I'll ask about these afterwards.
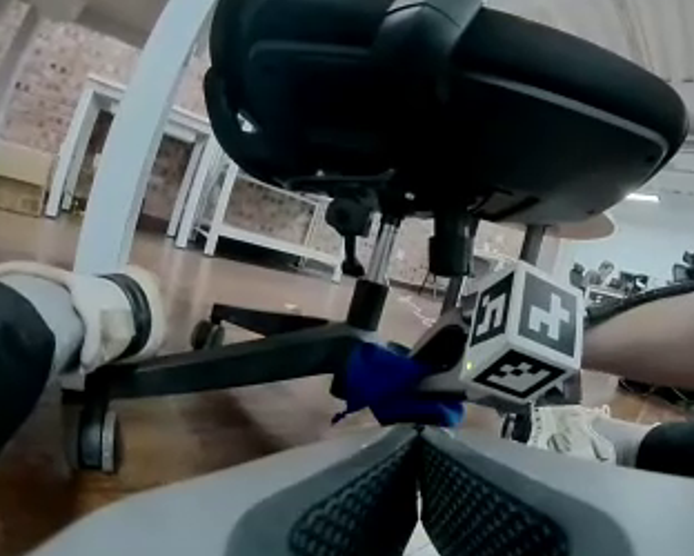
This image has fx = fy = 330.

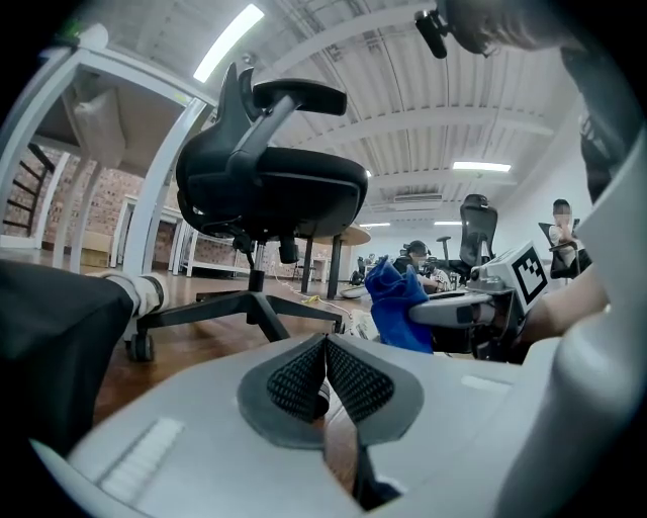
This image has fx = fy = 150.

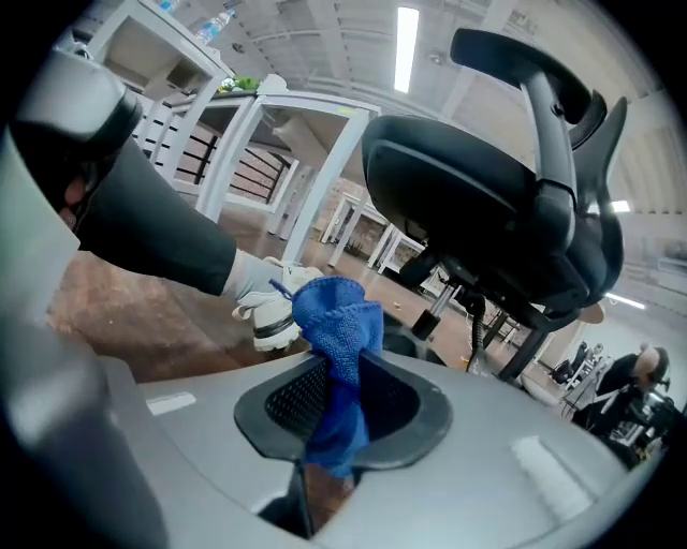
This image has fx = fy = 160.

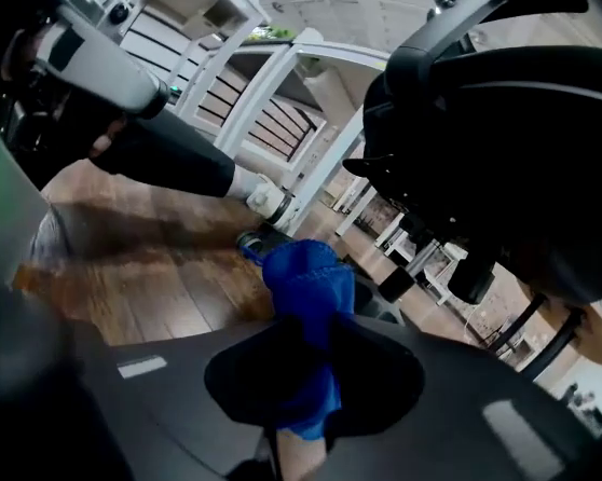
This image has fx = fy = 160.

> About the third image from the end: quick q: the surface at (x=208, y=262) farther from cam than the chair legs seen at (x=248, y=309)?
yes
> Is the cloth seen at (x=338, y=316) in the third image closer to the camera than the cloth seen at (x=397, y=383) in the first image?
yes
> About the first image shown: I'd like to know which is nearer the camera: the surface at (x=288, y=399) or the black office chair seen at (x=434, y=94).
the black office chair seen at (x=434, y=94)
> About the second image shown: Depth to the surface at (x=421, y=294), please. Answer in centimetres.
16.3 cm
